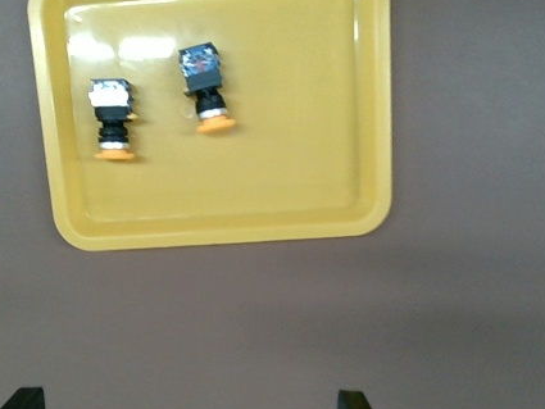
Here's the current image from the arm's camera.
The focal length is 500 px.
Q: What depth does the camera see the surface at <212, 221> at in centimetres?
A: 51.1 centimeters.
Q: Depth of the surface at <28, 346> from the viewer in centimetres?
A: 52.1 centimeters.
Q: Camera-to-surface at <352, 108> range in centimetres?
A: 50.7 centimeters.
